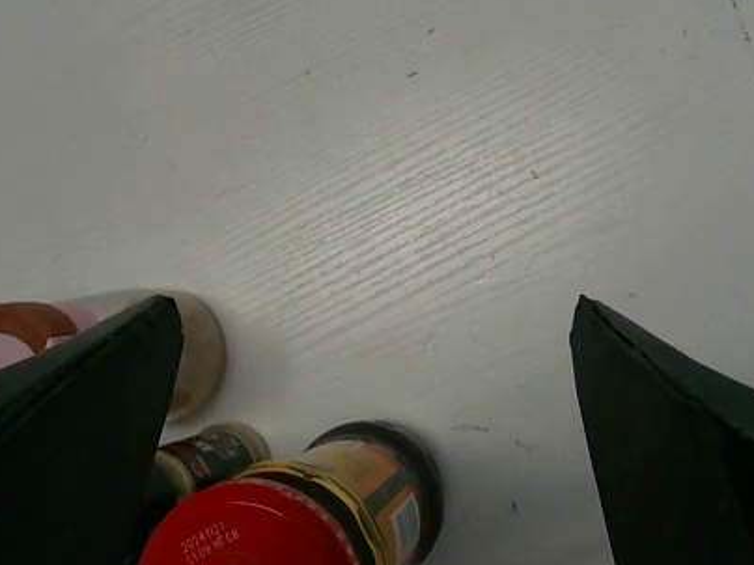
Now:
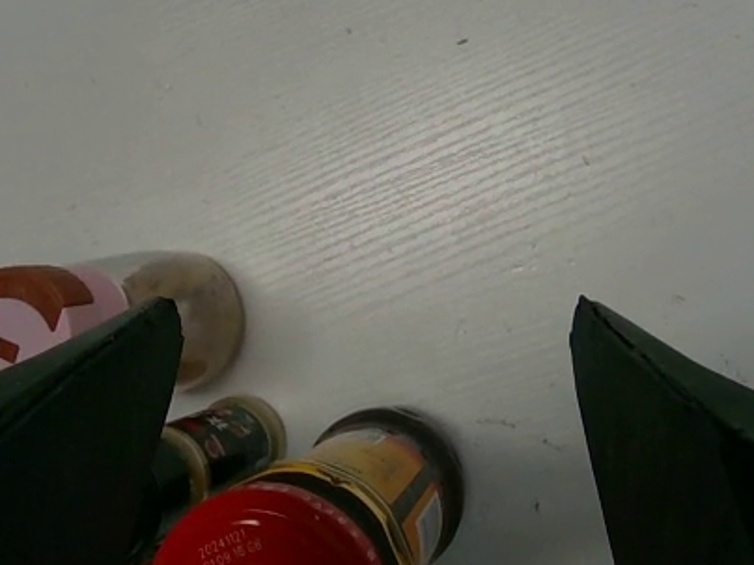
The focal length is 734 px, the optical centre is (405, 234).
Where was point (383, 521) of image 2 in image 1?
[355, 510]
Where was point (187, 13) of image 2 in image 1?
[157, 67]
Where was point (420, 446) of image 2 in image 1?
[397, 453]
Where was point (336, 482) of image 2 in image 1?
[309, 476]
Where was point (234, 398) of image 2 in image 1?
[219, 425]
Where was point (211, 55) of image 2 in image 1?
[182, 103]
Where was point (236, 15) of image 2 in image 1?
[202, 66]
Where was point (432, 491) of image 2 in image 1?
[407, 492]
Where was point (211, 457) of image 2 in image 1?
[197, 476]
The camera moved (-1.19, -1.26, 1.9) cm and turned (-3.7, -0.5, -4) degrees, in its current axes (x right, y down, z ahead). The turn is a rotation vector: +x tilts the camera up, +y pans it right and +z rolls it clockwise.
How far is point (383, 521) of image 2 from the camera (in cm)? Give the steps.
Match in image 1: (355, 510)
Lens distortion: small
Without the rotation = (355, 510) rotated by (3.7, 0.5, 4) degrees = (345, 453)
Parallax in y = 453 - 521 = -68 px
Pixels from centre = 453 - 234 = 219 px
Depth = (focal length * move down - pixels from centre * move ahead) / parallax = (734 * (-1.26) - 219 * 1.9) / (-68) = (-924.84 - 416.1) / (-68) = -1340.94 / (-68) = 19.7 cm
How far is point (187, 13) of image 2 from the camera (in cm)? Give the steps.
Match in image 1: (157, 67)
Lens distortion: small
Without the rotation = (157, 67) rotated by (3.7, 0.5, 4) degrees = (174, 0)
Parallax in x = 174 - 187 = -13 px
Pixels from centre = 174 - 405 = -231 px
Depth = (focal length * move right - pixels from centre * move ahead) / parallax = (734 * (-1.19) - (-231) * 1.9) / (-13) = (-873.46 - (-438.9)) / (-13) = -434.56 / (-13) = 33.4 cm
